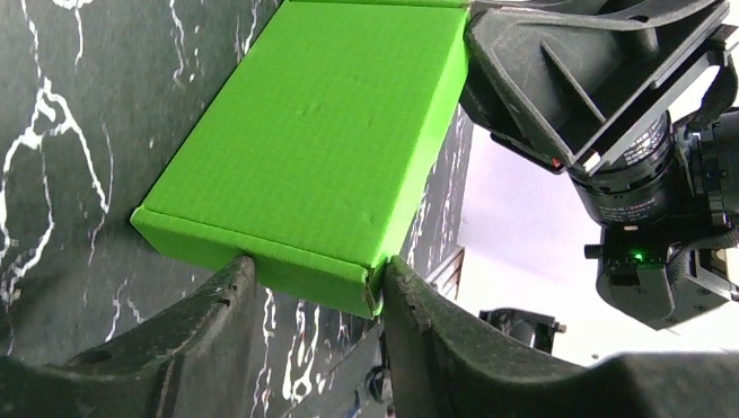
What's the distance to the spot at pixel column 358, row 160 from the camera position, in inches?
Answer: 6.1 inches
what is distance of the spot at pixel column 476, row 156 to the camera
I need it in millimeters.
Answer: 777 millimeters
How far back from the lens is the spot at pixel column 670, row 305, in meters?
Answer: 0.325 meters
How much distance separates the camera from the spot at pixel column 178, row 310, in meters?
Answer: 0.094 meters
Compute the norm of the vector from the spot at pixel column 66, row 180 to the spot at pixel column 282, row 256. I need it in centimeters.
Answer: 6.3 centimeters
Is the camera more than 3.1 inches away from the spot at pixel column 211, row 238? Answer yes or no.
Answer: Yes
